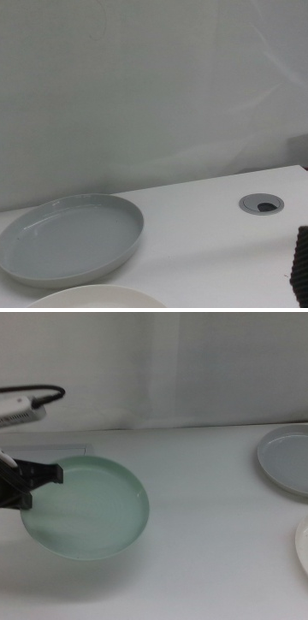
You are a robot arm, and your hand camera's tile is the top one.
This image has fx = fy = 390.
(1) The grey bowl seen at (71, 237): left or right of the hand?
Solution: The answer is left.
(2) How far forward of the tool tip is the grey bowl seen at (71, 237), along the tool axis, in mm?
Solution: Something like 336 millimeters.
